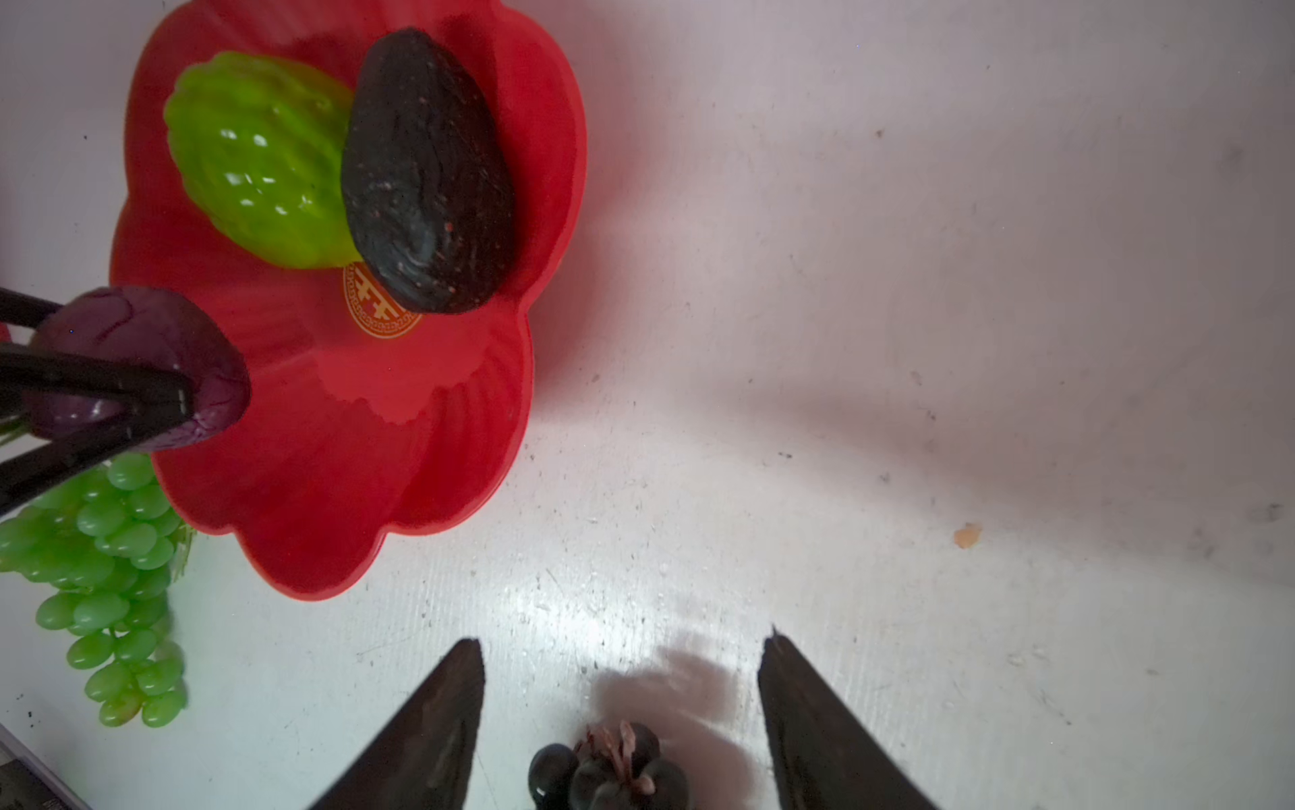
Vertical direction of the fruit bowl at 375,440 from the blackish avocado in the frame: down
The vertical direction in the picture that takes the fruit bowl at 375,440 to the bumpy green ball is up.
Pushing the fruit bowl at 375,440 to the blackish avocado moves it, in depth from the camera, closer
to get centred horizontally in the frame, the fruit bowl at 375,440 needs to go right.
